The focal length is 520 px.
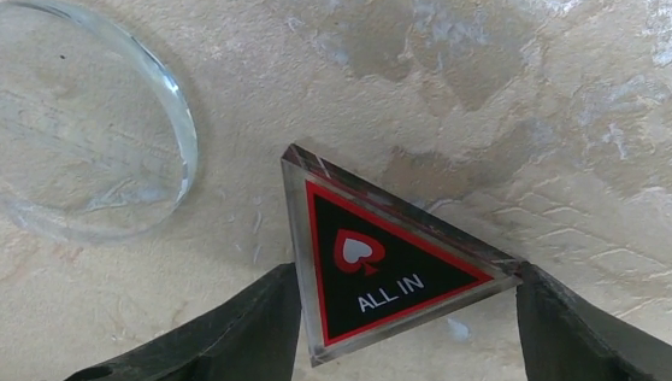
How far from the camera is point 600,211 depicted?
0.130 metres

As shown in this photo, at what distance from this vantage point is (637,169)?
12.2 centimetres

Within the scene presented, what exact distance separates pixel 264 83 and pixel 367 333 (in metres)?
0.077

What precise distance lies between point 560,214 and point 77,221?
132mm

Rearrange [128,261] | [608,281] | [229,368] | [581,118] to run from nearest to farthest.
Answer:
[229,368] < [581,118] < [608,281] < [128,261]

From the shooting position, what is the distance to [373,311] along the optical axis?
150 millimetres

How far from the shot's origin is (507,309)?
150 millimetres

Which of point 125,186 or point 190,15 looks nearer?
point 190,15

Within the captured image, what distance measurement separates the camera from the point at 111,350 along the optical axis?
7.35 inches

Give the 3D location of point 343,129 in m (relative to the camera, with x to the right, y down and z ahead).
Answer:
(0.002, -0.015, 0.133)

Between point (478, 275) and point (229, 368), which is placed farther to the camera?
point (478, 275)

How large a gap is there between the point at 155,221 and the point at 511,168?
0.099m

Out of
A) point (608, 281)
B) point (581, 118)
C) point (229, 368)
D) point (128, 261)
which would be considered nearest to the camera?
point (229, 368)

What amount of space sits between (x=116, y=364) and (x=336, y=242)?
6.8 centimetres

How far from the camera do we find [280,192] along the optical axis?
0.474 ft

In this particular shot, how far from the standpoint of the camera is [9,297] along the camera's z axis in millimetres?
182

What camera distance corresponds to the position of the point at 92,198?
0.152 metres

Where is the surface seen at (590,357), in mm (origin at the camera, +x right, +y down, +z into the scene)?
(44, 29, 83)

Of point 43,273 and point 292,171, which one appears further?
point 43,273

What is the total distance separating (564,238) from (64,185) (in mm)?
136

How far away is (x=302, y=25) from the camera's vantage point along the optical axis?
12.2 centimetres

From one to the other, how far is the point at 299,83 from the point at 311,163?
0.066ft

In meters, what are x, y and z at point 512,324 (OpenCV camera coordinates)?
(0.054, 0.041, 0.153)
